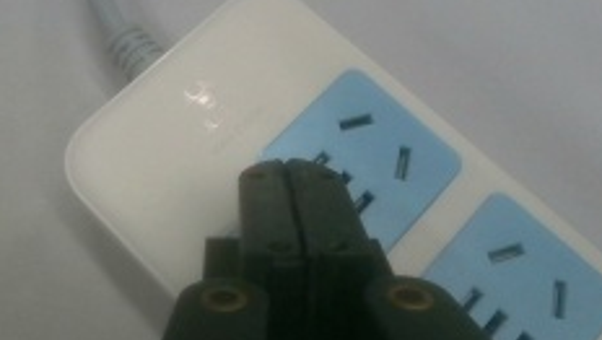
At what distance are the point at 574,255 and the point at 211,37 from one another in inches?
3.68

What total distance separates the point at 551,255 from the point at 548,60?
3.01 inches

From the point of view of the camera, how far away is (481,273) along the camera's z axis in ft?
0.403

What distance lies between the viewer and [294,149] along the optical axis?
0.412ft

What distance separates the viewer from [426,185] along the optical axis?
127 millimetres

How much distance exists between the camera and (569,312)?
12.3 centimetres

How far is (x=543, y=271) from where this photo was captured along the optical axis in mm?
125

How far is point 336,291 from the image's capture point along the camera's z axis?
79 mm

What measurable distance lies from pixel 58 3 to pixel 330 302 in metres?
0.130

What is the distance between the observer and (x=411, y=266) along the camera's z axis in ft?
0.398

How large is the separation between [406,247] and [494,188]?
0.081 feet

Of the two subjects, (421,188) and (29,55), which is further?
(29,55)

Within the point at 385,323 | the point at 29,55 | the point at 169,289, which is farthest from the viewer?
the point at 29,55

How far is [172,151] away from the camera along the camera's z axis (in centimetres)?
12.2

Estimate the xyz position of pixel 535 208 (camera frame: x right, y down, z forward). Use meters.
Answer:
(0.051, 0.008, 0.129)

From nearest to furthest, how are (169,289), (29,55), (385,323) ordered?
1. (385,323)
2. (169,289)
3. (29,55)

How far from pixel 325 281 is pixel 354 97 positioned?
0.206 feet

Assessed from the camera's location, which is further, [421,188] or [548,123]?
[548,123]

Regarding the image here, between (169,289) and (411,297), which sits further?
(169,289)

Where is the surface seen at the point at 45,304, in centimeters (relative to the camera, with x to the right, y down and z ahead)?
(-6.4, 3.4, 13.5)

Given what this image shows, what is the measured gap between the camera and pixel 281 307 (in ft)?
0.257

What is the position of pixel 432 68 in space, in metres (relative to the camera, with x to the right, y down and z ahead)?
(0.038, -0.030, 0.172)
